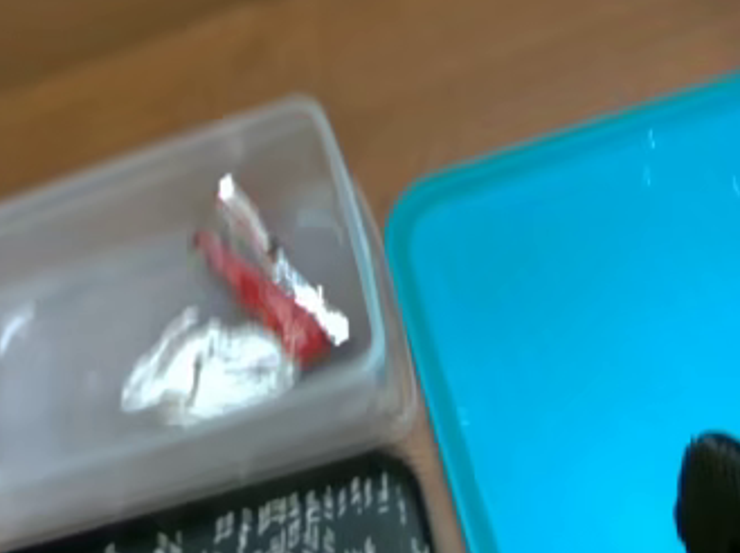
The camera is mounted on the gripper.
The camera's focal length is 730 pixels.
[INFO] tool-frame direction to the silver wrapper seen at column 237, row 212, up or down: down
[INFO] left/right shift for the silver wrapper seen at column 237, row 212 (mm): 62 to the left
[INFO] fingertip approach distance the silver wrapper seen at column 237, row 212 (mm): 354
